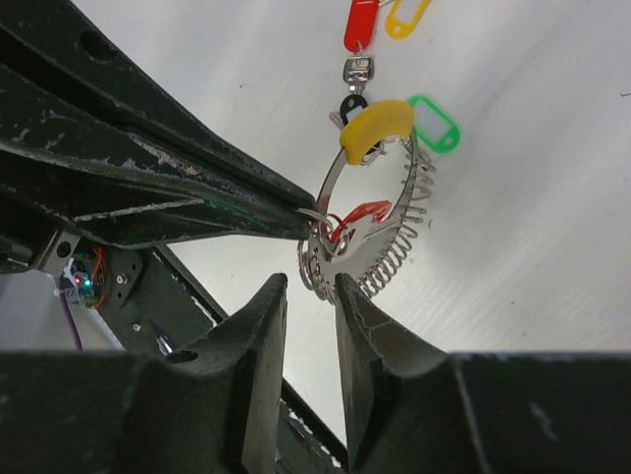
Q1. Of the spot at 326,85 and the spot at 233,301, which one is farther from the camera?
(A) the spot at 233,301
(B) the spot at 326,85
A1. A

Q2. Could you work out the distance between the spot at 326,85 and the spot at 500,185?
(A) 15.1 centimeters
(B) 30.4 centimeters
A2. A

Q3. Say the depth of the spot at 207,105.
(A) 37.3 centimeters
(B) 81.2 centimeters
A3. A

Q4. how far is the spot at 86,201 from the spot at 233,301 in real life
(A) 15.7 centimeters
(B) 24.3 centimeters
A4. B

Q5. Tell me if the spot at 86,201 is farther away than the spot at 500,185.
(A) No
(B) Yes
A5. A

